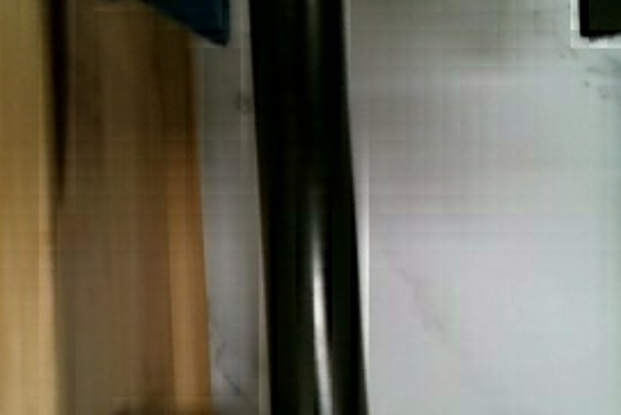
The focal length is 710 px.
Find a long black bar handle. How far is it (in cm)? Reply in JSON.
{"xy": [319, 402], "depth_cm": 14.9}
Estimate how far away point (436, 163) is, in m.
0.236
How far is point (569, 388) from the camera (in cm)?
22.8
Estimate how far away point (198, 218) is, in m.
0.239
